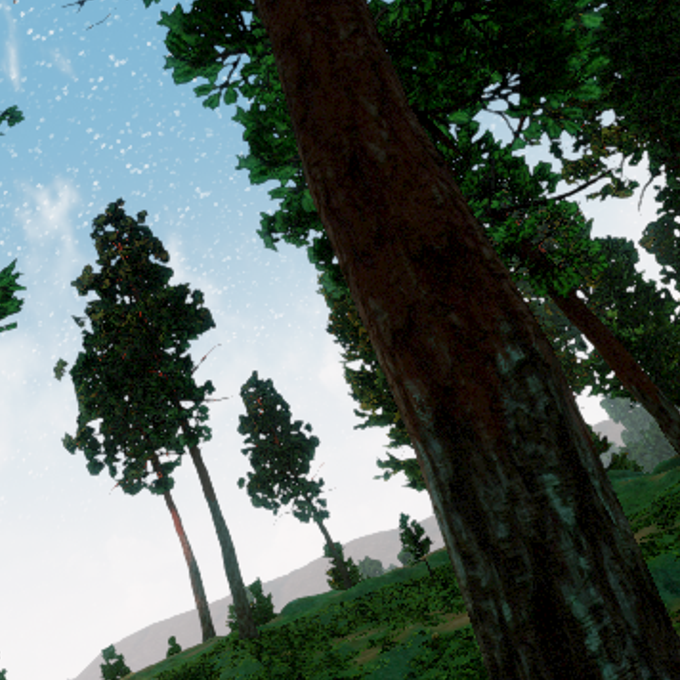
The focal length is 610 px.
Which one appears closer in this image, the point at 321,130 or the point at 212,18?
the point at 321,130

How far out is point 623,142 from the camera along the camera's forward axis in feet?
144

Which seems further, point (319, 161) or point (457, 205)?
point (319, 161)

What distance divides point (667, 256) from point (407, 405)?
8616 cm

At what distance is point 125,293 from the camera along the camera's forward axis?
136ft

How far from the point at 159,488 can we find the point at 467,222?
46257mm

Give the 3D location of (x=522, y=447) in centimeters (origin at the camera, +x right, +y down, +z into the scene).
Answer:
(45, 27, 165)

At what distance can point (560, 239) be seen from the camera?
14007mm

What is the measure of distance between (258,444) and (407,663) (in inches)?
1442

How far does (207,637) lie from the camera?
139 ft

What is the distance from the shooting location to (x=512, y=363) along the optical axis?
1.75 m

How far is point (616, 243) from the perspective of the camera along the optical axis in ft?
255

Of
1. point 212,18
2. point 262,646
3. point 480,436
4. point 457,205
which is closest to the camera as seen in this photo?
point 480,436

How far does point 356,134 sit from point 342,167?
0.39 feet

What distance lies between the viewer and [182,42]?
4538mm

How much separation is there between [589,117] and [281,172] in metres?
46.7

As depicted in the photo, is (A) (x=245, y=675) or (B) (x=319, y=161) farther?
(A) (x=245, y=675)

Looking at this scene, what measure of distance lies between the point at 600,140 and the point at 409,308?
158 ft

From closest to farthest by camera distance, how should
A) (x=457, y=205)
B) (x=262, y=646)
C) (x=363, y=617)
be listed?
(x=457, y=205)
(x=262, y=646)
(x=363, y=617)

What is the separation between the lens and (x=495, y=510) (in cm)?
164

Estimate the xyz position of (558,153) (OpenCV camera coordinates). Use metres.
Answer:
(16.95, -14.98, 51.03)

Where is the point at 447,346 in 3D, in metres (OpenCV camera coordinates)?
(0.29, 0.01, 1.78)

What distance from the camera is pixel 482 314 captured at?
5.94 ft
